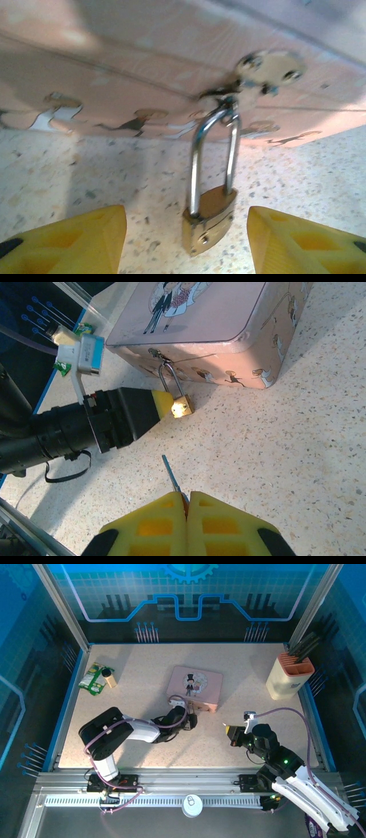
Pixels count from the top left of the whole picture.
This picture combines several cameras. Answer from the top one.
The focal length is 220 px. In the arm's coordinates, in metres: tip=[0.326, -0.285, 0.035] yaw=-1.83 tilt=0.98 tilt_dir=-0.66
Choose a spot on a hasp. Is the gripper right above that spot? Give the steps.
Hasp: at (266, 68)
Where the gripper would land: (183, 218)
Error right in the image ≈ -0.002 m
Error up in the image ≈ 0.039 m
Image right, in the arm's axes = (cos(yaw), sin(yaw)) = (cos(-1.83), sin(-1.83)) = (-0.256, -0.967)
Image up, in the arm's axes = (-sin(yaw), cos(yaw)) = (0.967, -0.256)
Move = error right · image right + error up · image up = -0.002 · (-0.256, -0.967) + 0.039 · (0.967, -0.256) = (0.038, -0.008) m
New position = tip + move = (0.326, -0.285) + (0.038, -0.008) = (0.364, -0.293) m
Distance to move = √(0.038² + (-0.008)²) = 0.039 m
Lined up (within 0.02 m)? 0.039 ≥ 0.02, so no
